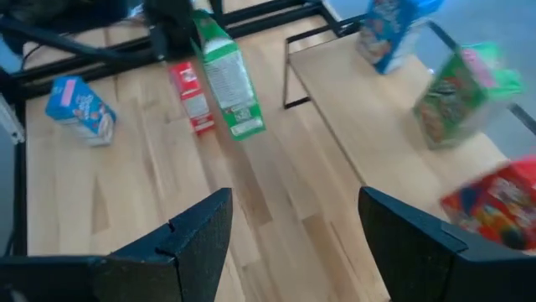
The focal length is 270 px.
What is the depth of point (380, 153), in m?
0.374
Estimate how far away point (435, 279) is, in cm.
6.2
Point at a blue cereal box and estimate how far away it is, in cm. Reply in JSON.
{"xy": [77, 108], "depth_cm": 45.7}
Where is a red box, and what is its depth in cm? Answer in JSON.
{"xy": [181, 70], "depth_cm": 46.8}
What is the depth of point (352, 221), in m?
0.479
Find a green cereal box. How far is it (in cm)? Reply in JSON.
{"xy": [473, 87], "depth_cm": 28.4}
